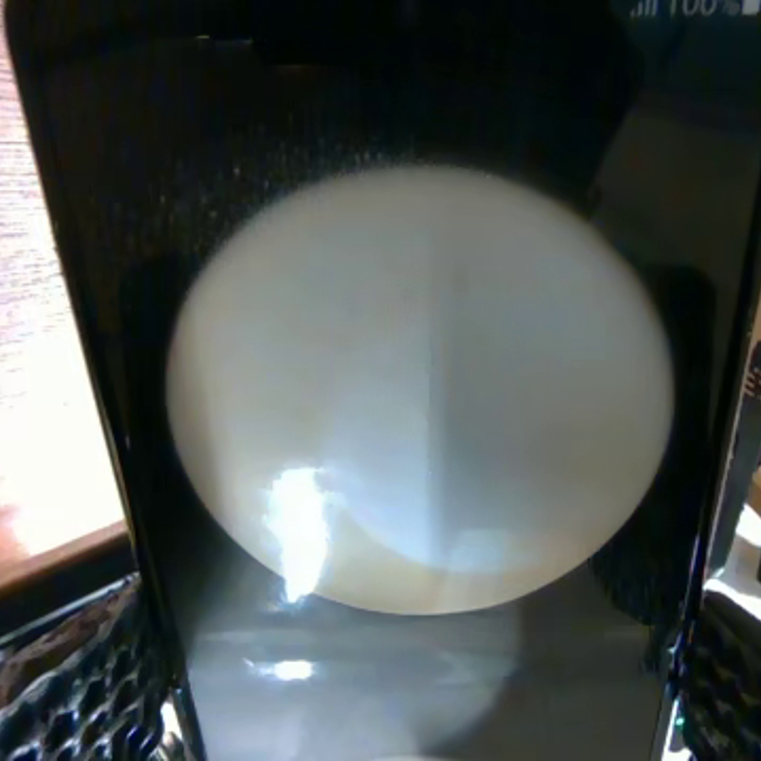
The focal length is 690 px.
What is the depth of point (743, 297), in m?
0.074
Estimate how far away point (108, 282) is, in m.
0.071
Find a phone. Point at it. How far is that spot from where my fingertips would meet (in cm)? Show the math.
Where the fingertips would meet: pixel (430, 624), depth: about 9.5 cm
Phone: pixel (425, 423), depth: about 7.8 cm
Forward = object depth - fingertip depth = 7.8 - 9.5 = -1.7 cm
Right of the fingertips: about 0.0 cm
Down from the fingertips: about -2.9 cm
Total distance = sqrt(forward^2 + right^2 + down^2) = sqrt((-1.7)^2 + 0.0^2 + (-2.9)^2) = 3.4 cm
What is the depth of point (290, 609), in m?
0.088
